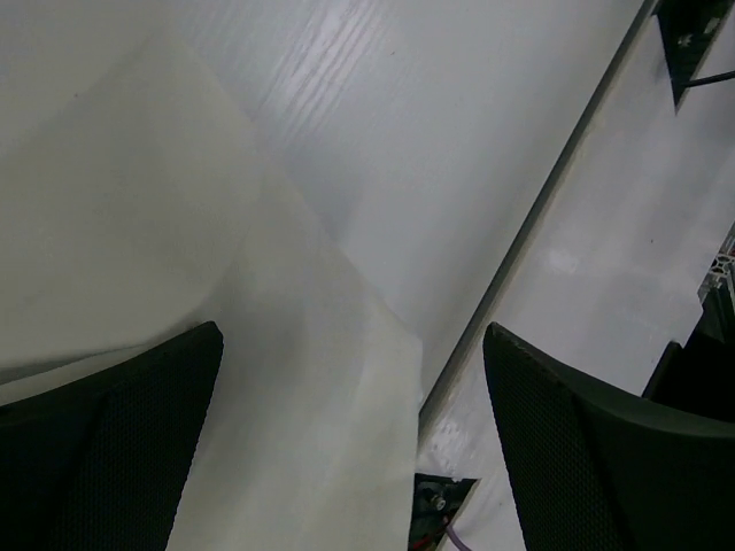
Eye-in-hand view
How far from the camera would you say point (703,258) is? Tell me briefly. From the lens, point (703,258) is about 66 centimeters away.
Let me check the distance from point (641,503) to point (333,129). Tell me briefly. Straight-line distance, point (641,503) to point (333,129): 19 centimeters.
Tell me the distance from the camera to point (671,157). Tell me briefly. The picture puts point (671,157) at a depth of 47 centimeters.
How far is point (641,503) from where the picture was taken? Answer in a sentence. Relative to the camera, point (641,503) sits at a depth of 6 centimeters.
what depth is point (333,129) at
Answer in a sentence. In this image, the depth of point (333,129) is roughly 22 centimeters.
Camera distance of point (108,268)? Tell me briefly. The distance between the lens and point (108,268) is 17 centimeters.
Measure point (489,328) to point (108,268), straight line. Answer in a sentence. Measured point to point, point (489,328) and point (108,268) are 14 centimeters apart.
